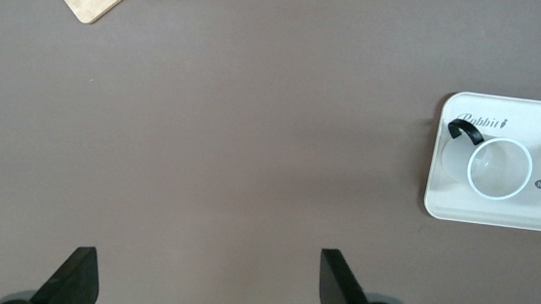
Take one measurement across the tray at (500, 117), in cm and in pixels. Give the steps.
Physical size ≈ 22.1 cm
Edges: (481, 224), (495, 96)
Size in the image = √((495 − 481)² + (224 − 96)²) = 129 px
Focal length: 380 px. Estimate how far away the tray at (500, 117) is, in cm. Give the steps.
Depth = focal length × physical size ÷ size in the image = 380 × 22.1 ÷ 129 = 65.1 cm
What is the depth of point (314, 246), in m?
0.67
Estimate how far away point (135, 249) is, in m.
0.68
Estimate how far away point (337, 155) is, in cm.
64.7
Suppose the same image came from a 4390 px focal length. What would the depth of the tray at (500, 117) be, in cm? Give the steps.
Depth = focal length × physical size ÷ size in the image = 4390 × 22.1 ÷ 129 = 752.1 cm
